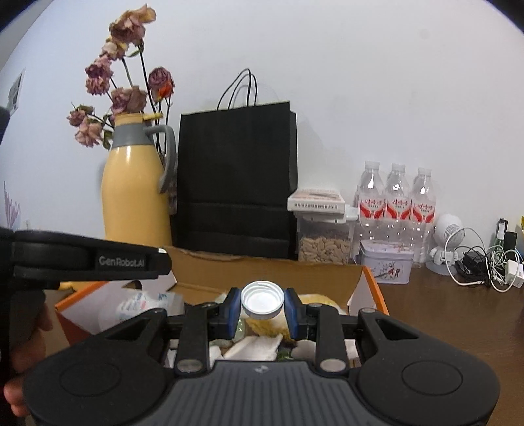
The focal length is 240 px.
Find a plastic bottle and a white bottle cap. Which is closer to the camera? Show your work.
Plastic bottle: pixel (397, 187), depth ≈ 46.1 cm
White bottle cap: pixel (262, 298), depth ≈ 12.9 cm
Comparison: 12.9 < 46.1
Answer: white bottle cap
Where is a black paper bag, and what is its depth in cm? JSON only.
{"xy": [237, 157], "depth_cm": 46.2}
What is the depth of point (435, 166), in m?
0.447
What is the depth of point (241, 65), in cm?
50.1
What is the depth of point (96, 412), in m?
0.031
